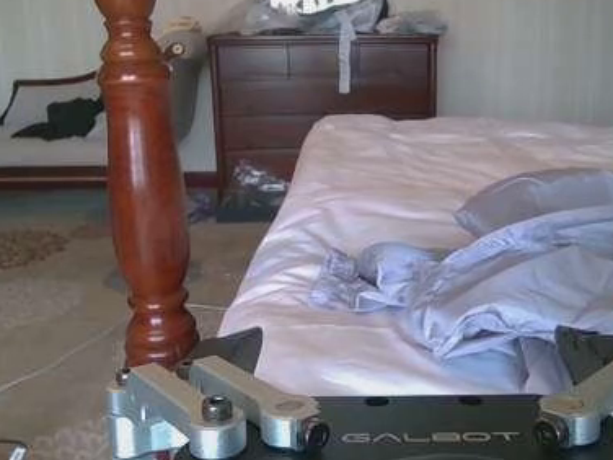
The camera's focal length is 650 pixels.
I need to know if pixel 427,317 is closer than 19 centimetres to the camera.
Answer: nope
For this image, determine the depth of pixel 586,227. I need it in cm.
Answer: 55.1 centimetres
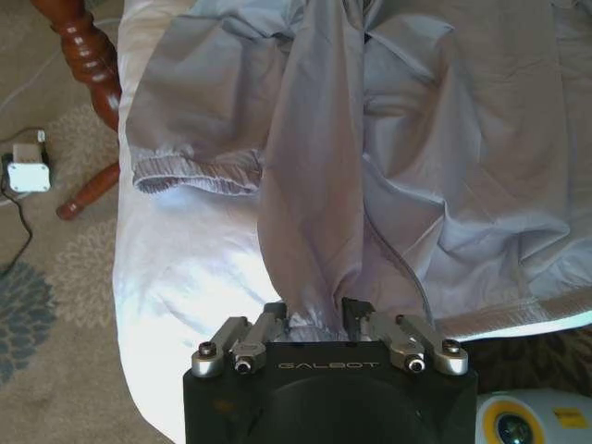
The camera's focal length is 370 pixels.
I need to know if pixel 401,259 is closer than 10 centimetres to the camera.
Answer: nope
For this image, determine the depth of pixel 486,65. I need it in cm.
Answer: 39.1 centimetres
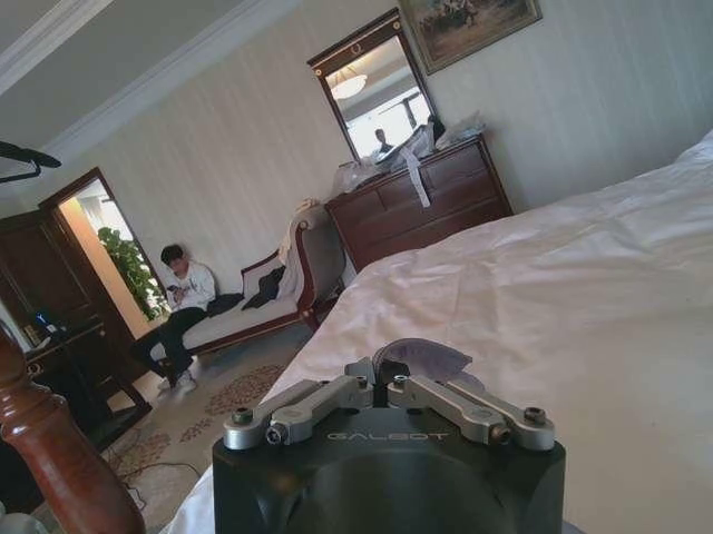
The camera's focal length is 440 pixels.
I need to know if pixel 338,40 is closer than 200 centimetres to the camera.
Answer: nope
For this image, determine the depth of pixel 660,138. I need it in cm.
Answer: 289.1 centimetres
